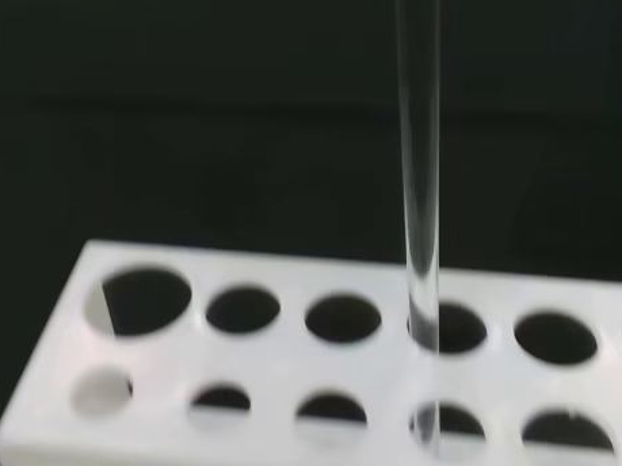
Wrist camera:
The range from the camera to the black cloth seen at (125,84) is 0.482 m.
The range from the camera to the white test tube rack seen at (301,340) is 0.226 m.
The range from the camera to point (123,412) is 0.210 m.
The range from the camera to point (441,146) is 0.430 m.
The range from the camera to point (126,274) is 0.250 m.
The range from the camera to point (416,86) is 0.166 m.
